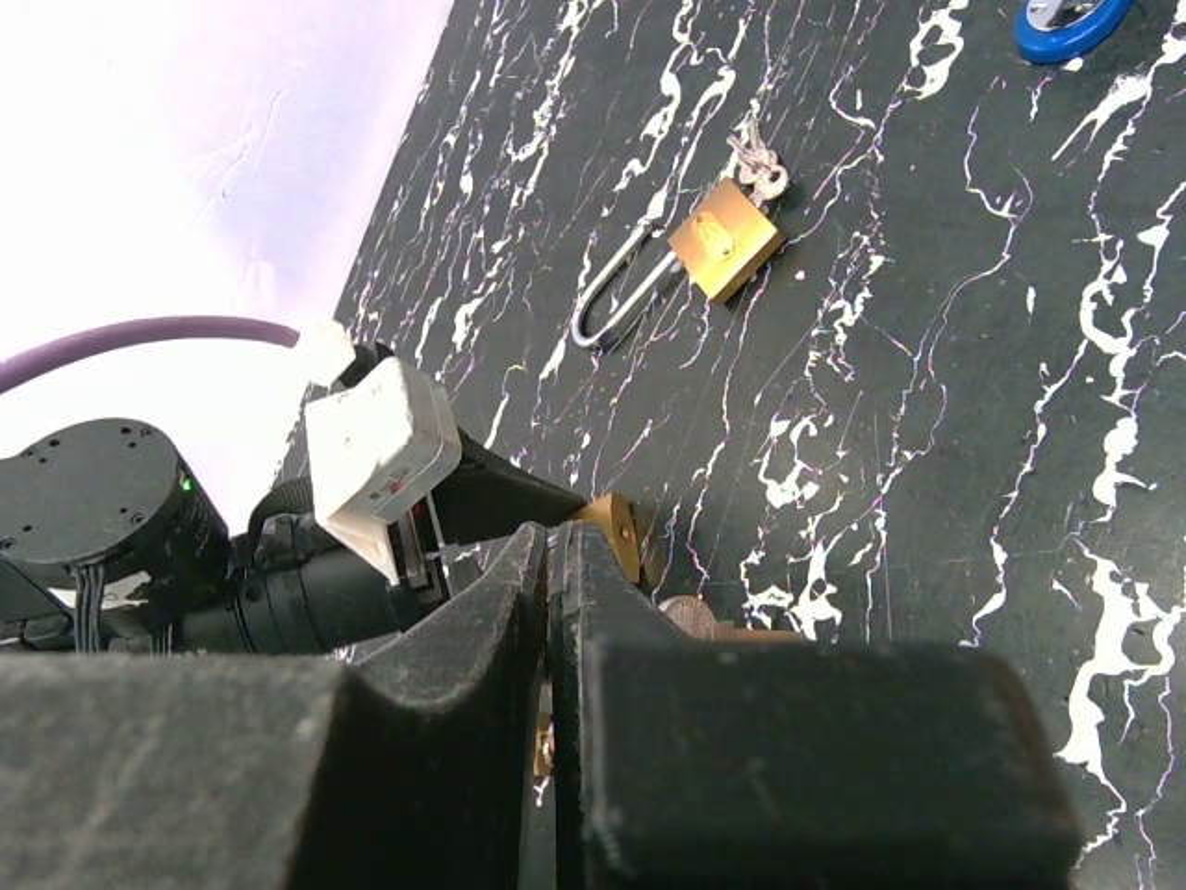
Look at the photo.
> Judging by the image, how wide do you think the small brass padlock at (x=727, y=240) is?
My estimate is 4.5 cm.
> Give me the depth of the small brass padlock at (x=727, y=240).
Approximately 35.5 cm.
